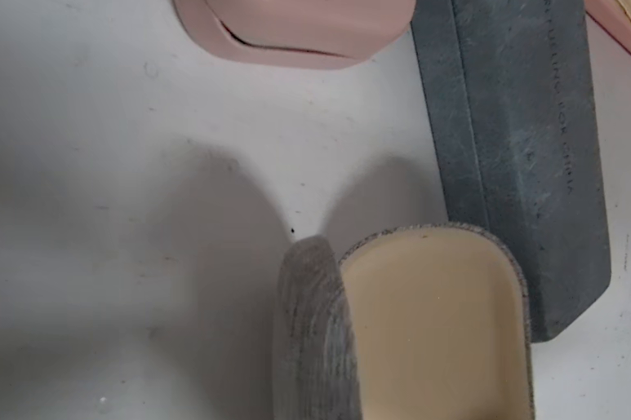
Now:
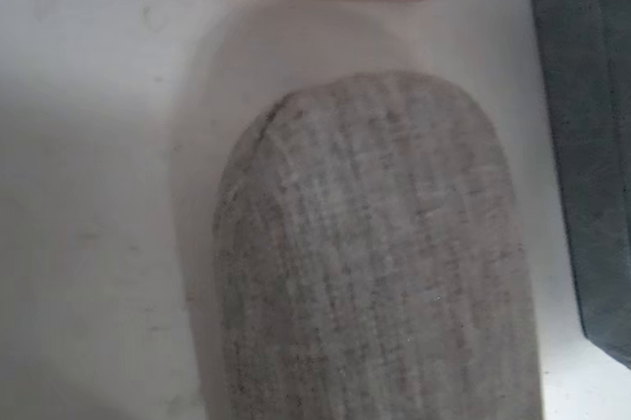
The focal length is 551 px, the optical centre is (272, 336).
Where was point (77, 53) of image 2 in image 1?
[102, 88]
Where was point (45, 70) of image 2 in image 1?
[81, 97]
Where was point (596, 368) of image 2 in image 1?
hidden
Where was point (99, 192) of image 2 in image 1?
[111, 177]
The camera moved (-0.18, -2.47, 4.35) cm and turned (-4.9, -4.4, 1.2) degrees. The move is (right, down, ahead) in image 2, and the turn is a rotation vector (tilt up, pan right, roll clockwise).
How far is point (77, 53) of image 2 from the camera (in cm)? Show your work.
Match in image 1: (102, 88)
Lens distortion: small, but non-square pixels can throw off triangulation
Estimated depth ≈ 8.4 cm
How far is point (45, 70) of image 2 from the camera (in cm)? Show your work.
Match in image 1: (81, 97)
Lens distortion: small, but non-square pixels can throw off triangulation
Estimated depth ≈ 8.2 cm
